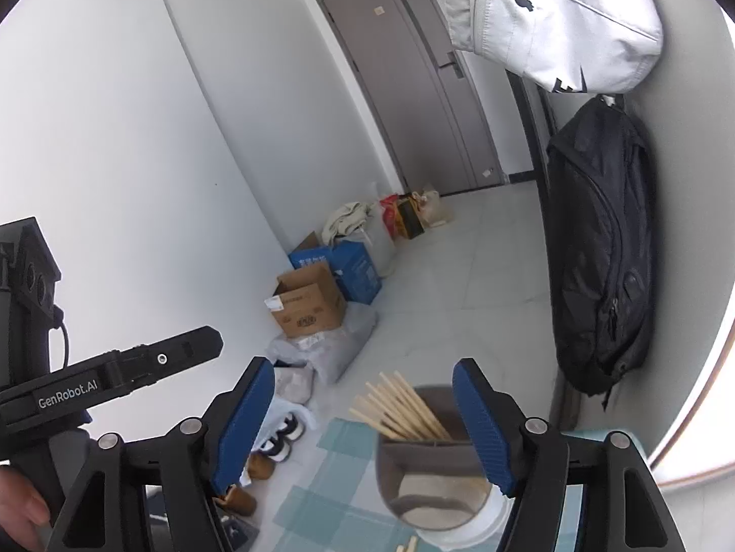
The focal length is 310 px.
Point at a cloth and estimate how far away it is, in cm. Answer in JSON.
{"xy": [352, 214], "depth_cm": 148.8}
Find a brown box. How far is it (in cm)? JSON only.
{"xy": [307, 303], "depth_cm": 119.8}
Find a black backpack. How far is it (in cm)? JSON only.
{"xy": [599, 166], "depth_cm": 27.0}
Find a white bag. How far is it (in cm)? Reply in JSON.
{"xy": [577, 52], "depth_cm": 18.5}
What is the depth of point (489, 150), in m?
2.094
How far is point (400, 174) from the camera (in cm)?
250.4
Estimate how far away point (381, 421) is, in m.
0.260
